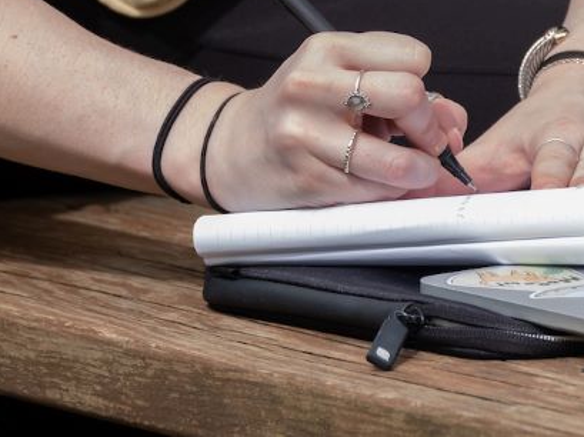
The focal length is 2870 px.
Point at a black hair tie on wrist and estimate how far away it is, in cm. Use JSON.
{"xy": [167, 130], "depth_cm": 138.1}
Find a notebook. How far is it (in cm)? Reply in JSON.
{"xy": [501, 230], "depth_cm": 126.9}
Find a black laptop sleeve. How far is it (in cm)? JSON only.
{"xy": [420, 313], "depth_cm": 124.1}
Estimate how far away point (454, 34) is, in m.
1.63
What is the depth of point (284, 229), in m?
1.30
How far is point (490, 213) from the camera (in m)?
1.27
